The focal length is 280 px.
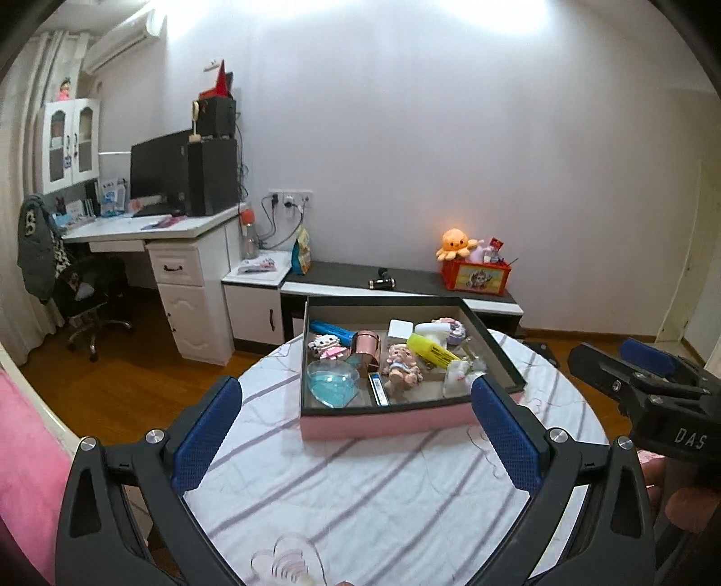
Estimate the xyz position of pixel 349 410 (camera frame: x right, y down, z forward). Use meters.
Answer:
(-0.004, 0.117, 0.268)

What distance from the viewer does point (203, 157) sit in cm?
99.6

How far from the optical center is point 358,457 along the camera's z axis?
10.58 inches

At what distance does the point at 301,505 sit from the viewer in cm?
21.0

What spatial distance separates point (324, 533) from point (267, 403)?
18.2cm

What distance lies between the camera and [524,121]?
107.7cm

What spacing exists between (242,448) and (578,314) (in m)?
2.223

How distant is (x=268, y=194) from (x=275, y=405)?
1332mm

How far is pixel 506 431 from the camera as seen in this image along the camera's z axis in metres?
0.076

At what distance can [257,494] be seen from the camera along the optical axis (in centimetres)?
21.3

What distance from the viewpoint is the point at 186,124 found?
1.205 meters

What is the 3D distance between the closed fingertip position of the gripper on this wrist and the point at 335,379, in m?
0.238

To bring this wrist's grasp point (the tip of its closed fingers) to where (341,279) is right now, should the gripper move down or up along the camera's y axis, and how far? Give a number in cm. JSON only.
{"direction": "up", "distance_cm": 11.7}

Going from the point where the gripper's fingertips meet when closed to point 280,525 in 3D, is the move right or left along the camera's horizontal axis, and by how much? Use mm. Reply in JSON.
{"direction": "left", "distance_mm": 68}

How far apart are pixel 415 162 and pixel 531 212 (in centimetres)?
73.9

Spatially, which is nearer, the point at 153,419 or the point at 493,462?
the point at 493,462

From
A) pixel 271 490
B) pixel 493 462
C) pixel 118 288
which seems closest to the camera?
pixel 271 490

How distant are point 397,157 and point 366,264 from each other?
2.012 feet

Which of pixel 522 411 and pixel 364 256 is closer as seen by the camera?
pixel 522 411

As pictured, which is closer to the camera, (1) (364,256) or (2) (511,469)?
(2) (511,469)

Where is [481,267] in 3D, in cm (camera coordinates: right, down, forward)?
(62.9, -14.0, 126.8)

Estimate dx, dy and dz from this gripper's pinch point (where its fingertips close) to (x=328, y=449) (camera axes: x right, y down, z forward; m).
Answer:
(-0.028, 0.136, 0.146)

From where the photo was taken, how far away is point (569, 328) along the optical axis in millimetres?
1620

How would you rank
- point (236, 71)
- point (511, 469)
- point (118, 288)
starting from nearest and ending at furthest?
point (511, 469)
point (236, 71)
point (118, 288)

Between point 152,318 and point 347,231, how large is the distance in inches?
58.22

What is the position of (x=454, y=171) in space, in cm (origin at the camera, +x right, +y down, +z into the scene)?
(52.1, -64.8, 126.8)

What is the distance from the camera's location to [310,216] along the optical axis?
4.752ft
